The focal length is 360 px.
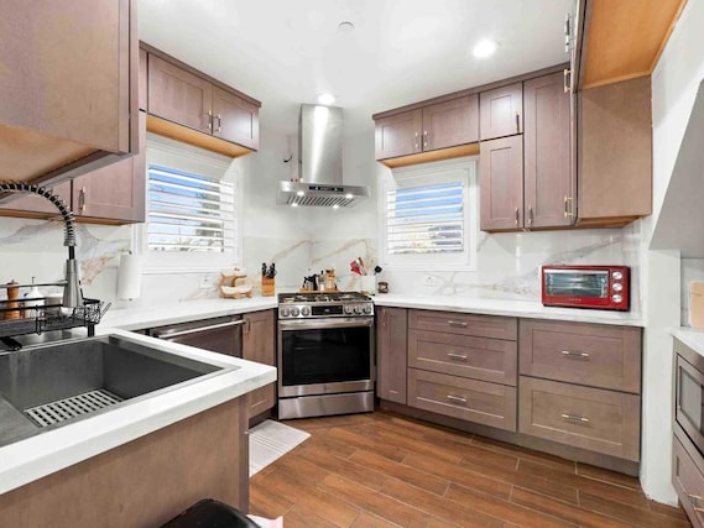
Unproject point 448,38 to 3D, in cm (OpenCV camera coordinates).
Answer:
(59, -138, 222)

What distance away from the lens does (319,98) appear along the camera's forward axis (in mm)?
3021

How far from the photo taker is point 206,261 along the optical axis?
10.1ft

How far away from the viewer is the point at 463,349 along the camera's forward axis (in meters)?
2.60

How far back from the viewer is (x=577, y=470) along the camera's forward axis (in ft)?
7.17

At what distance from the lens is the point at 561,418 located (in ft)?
7.40

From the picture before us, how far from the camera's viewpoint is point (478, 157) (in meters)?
3.13

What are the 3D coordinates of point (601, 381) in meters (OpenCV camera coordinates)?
(1.47, 0.69, 2.14)

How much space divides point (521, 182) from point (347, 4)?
1.67 meters

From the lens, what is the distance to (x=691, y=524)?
1.76 meters

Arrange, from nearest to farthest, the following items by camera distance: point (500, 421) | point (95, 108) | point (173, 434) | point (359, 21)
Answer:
point (95, 108) → point (173, 434) → point (359, 21) → point (500, 421)

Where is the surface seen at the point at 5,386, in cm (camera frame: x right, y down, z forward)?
(-108, 38, 110)

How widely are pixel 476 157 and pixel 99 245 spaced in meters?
2.98

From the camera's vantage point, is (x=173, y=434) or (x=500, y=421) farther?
(x=500, y=421)

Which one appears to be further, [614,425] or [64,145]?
[614,425]

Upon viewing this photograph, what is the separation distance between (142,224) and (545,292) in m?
2.96

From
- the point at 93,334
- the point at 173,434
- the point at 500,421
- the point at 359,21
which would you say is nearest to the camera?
the point at 173,434

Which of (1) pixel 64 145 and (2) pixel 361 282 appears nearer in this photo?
(1) pixel 64 145

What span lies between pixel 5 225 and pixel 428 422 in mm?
3007

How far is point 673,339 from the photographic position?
1896 mm

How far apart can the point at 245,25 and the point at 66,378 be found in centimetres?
201

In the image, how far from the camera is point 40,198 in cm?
181

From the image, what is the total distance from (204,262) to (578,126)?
2.85m
